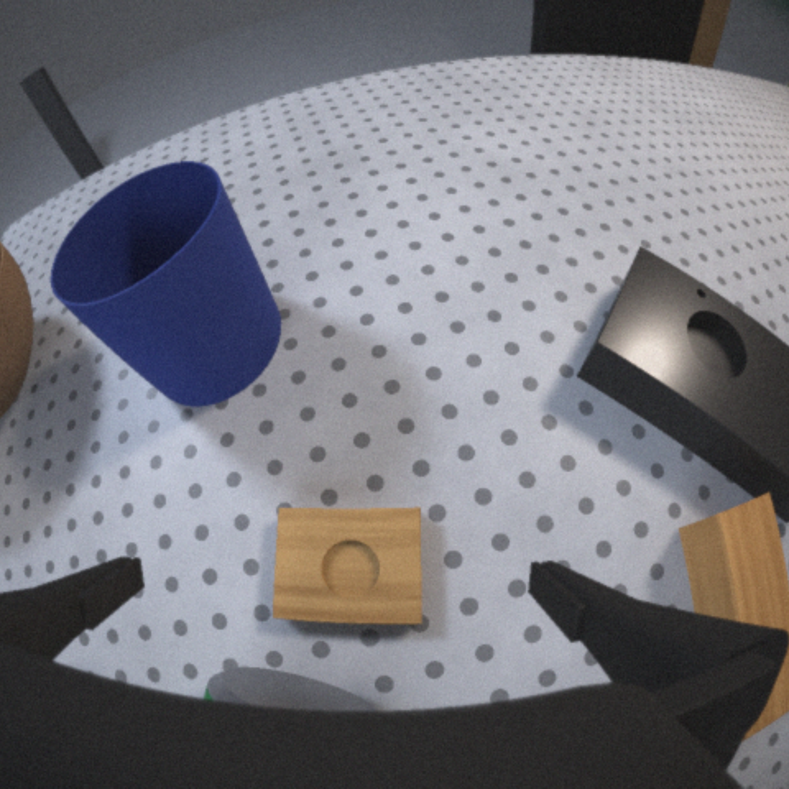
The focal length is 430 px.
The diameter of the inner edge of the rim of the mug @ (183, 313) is 8.7cm.
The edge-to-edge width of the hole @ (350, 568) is 2.4cm.
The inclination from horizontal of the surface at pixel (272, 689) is 90 degrees.
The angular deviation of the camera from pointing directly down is 26 degrees.
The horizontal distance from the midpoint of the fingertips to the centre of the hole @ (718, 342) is 20.6cm.
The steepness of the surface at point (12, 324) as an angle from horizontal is 76 degrees.
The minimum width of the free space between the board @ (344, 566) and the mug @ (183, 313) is 7.1cm.
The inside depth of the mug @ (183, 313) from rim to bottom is 9.3cm.
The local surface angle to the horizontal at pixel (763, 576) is 0 degrees.
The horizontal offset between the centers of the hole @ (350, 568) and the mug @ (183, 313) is 15.4cm.
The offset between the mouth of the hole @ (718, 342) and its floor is 1.1cm.
